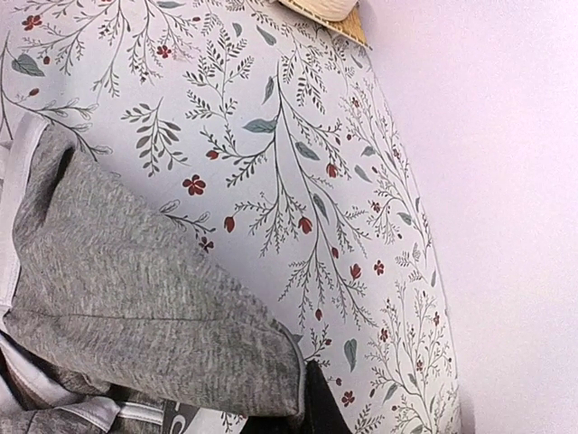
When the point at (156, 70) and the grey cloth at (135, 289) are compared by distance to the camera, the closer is the grey cloth at (135, 289).
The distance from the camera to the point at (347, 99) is 37cm.
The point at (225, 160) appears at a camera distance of 24cm.
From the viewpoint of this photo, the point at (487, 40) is 30cm away.
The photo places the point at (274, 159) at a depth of 27cm.
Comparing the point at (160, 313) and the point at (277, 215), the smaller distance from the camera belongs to the point at (160, 313).
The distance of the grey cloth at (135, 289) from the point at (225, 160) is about 13cm.
